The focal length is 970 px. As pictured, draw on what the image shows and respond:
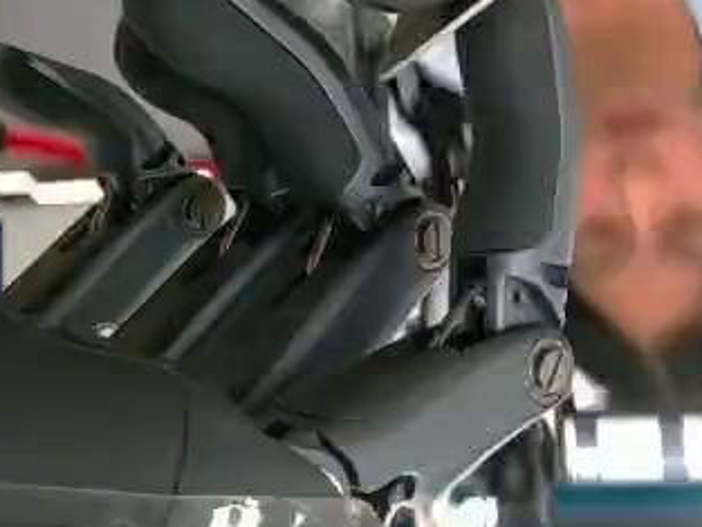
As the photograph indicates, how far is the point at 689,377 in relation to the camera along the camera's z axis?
67.3cm

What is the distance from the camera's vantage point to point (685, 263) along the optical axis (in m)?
0.654

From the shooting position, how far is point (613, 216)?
2.163 ft

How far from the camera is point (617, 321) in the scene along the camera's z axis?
67.3 cm

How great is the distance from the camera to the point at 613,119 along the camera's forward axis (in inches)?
26.24
